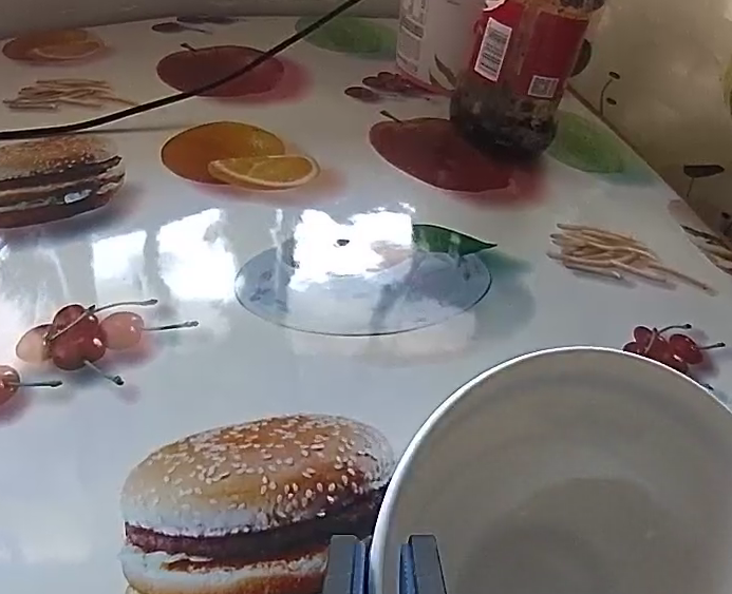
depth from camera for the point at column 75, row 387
That's 208mm.
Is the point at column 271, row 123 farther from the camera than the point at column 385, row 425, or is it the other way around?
The point at column 271, row 123, it's more distant.
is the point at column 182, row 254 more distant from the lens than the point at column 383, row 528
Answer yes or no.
Yes
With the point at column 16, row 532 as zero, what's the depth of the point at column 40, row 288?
The gap is 73mm.
